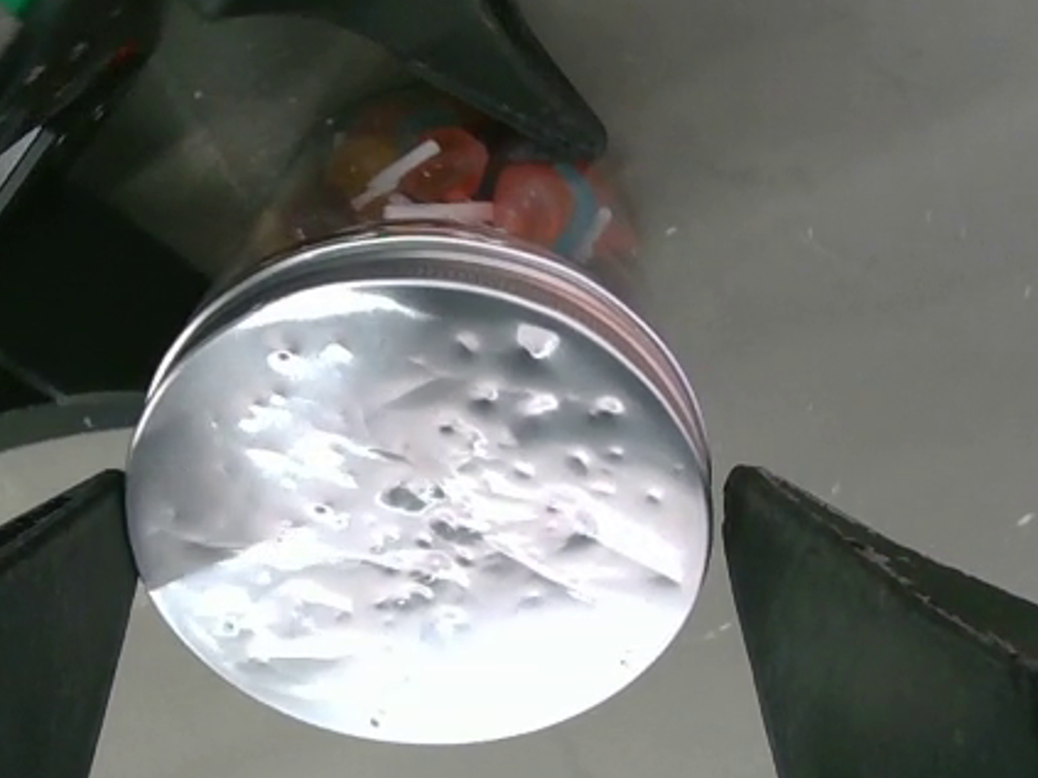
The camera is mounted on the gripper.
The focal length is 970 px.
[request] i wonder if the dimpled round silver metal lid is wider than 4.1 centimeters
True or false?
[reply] True.
